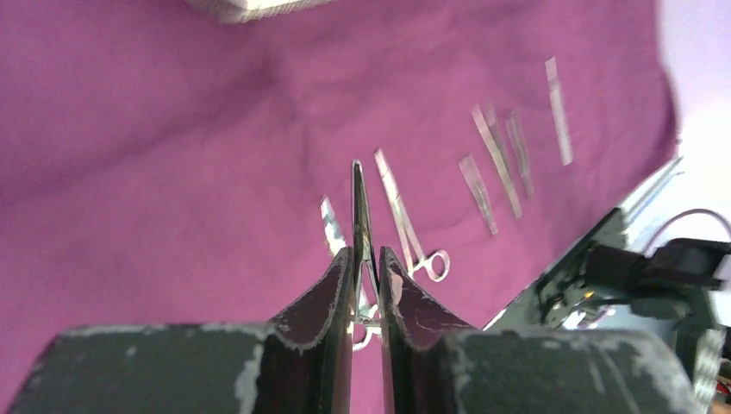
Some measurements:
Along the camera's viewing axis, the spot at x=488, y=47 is 13.5 inches out.
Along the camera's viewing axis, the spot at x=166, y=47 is 8.3 inches out.
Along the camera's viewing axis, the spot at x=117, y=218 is 8.3 inches out.
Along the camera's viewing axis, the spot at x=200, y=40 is 8.6 inches out.
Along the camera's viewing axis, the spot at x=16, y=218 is 7.4 inches out.
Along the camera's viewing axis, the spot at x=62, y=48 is 7.4 inches out.
